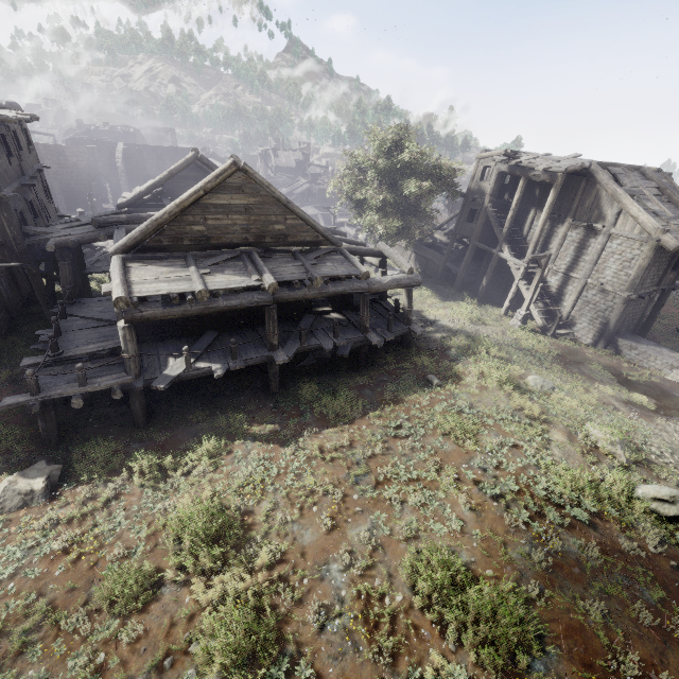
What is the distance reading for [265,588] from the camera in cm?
696

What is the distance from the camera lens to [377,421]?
11750 mm

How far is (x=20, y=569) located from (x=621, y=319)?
26389mm

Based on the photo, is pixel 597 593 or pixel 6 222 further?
pixel 6 222

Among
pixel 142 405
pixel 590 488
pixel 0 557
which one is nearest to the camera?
pixel 0 557

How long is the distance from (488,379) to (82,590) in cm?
1315

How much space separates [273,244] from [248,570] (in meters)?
10.9

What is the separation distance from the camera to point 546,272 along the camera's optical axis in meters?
22.5

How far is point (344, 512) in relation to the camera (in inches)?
336

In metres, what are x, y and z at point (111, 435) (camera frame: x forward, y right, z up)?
(10.99, -7.37, -3.11)

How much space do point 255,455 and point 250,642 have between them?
15.4ft

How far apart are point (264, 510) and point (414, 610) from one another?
13.3 feet

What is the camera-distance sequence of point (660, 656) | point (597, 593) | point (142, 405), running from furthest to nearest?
point (142, 405)
point (597, 593)
point (660, 656)

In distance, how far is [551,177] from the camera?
19547mm

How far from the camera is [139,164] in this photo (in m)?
41.9

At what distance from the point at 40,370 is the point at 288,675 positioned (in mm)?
11159

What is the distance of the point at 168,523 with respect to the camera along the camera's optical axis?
7957 millimetres

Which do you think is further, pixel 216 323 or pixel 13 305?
pixel 13 305

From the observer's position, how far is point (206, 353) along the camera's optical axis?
12.3 m

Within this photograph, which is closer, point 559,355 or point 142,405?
point 142,405

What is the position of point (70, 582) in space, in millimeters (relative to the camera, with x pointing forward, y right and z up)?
(7051, -5586, -5057)

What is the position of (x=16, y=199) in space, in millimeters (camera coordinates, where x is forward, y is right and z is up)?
(14562, -13857, 5984)

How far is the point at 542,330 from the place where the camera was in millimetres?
21062
